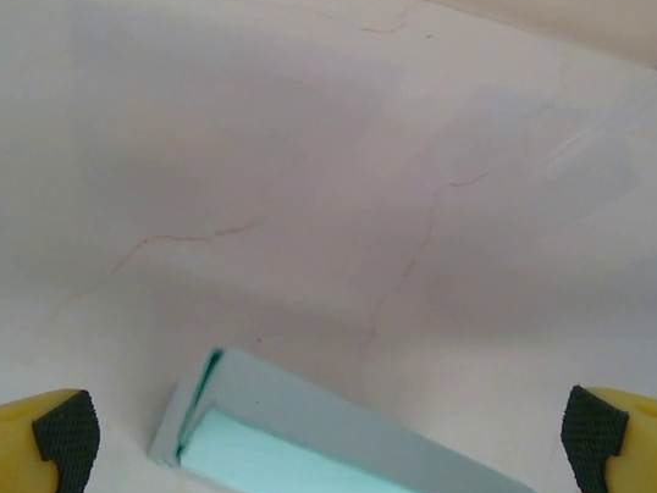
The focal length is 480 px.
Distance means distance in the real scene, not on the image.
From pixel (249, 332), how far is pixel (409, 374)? 113 millimeters
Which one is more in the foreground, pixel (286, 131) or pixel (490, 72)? pixel (286, 131)
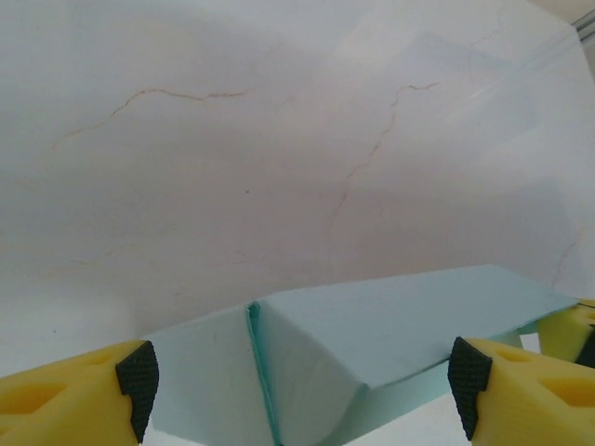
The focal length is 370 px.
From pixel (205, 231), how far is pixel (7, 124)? 116 millimeters
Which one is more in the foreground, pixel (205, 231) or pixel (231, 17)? pixel (205, 231)
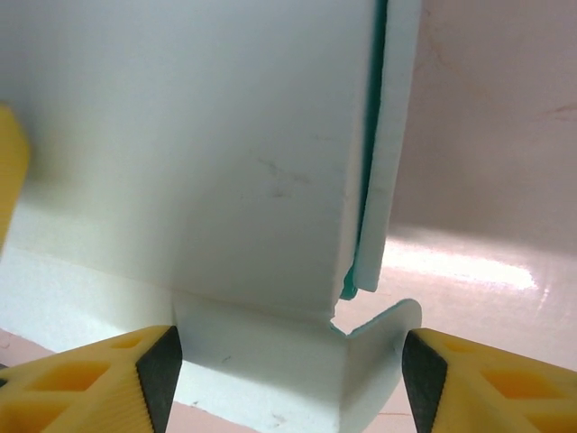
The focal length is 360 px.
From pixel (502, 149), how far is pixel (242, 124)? 78 millimeters
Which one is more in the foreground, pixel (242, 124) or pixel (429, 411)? pixel (429, 411)
